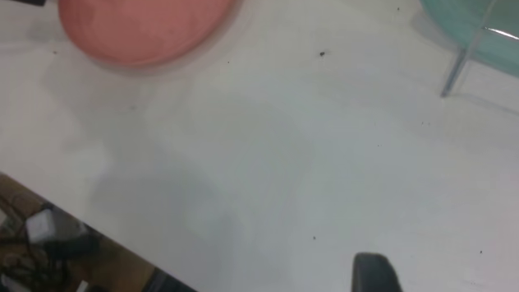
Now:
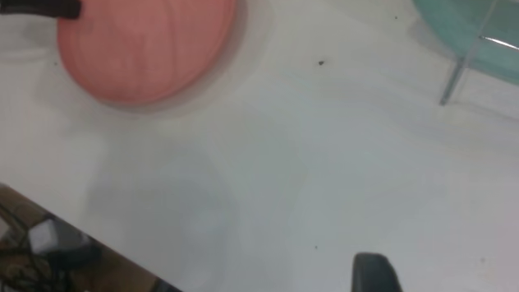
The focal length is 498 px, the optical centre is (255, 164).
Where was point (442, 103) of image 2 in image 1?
[443, 95]
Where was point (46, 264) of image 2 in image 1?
[43, 253]
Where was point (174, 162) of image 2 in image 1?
[173, 152]
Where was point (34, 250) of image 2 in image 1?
[32, 239]
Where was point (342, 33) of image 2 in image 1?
[344, 23]
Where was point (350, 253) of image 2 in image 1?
[348, 245]
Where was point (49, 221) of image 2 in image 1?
[47, 211]
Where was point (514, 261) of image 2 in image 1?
[513, 255]
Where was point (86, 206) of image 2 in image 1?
[84, 196]
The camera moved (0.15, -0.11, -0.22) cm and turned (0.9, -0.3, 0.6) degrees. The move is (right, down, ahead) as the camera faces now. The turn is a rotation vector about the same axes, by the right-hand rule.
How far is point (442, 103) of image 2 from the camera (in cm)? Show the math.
In image 1: (443, 95)
Lens distortion: small
With the camera's turn undone = (443, 95) rotated by (-0.9, 0.3, -0.6) degrees = (445, 101)
Shift in x = 445 − 442 = 3 px, too small to triangulate
Depth ≈ 43.3 cm
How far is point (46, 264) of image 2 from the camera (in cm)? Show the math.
In image 1: (43, 253)
Lens distortion: small
With the camera's turn undone = (43, 253) rotated by (-0.9, 0.3, -0.6) degrees = (46, 263)
Shift in y = 263 − 264 = -1 px, too small to triangulate
Depth ≈ 144.9 cm
